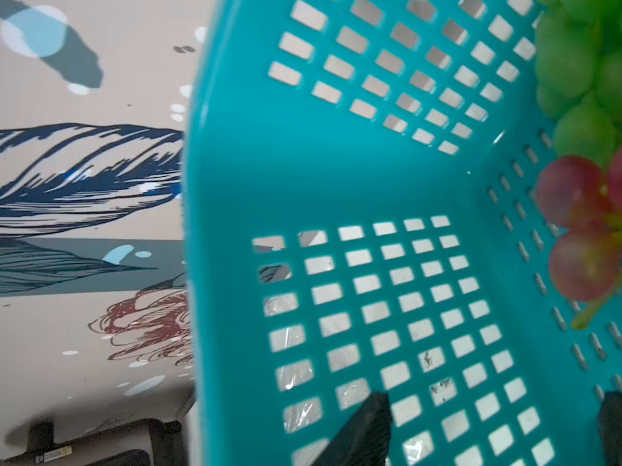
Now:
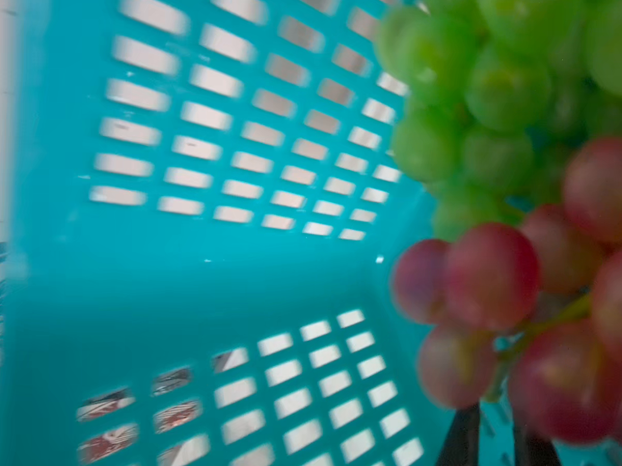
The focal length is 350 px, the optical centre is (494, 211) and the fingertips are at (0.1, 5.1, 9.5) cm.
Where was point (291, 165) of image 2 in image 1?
[420, 70]
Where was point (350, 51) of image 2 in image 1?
out of view
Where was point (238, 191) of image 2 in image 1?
[373, 87]
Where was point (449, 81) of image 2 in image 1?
out of view
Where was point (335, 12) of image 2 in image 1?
out of view
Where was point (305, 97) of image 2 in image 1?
[447, 5]
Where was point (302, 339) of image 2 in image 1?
[405, 230]
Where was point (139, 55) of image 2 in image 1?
out of view
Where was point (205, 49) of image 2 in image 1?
out of view
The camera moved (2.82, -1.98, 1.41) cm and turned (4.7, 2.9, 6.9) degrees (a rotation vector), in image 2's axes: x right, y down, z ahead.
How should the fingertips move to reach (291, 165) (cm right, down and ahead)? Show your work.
In image 1: (420, 70)
Lens distortion: small
Corrected for the turn = (420, 70) rotated by (-4.7, -2.9, -6.9) degrees = (389, 111)
Parallax in x = 389 - 291 = 98 px
Pixels from centre = 389 - 494 = -105 px
Depth = (focal length * move right - pixels from centre * move ahead) / parallax = (350 * 2.82 - (-105) * 1.41) / 98 = (987 - (-148.05)) / 98 = 1135.05 / 98 = 11.6 cm
Right of the camera = (x - centre x) * depth / focal length = (291 - 494) * 11.6 / 350 = -6.7 cm
Down from the camera = (y - centre y) * depth / focal length = (165 - 211) * 11.6 / 350 = -1.5 cm
From the fingertips = (right, down, depth) - fingertips = (-6.7, -1.5, 11.6) - (0.1, 5.1, 9.5) = (-6.8, -6.6, 2.1) cm
Would closing now pinch that exact spot? no
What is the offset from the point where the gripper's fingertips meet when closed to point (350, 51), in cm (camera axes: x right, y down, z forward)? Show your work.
In image 1: out of view, so can't triangulate
Depth by eye ~ 10.1 cm
Right of the camera ~ -4.2 cm
Down from the camera ~ -4.3 cm
From the fingertips = (right, down, depth) - fingertips = (-4.2, -4.3, 10.1) - (0.1, 5.1, 9.5) = (-4.3, -9.4, 0.6) cm
Would closing now pinch that exact spot? no
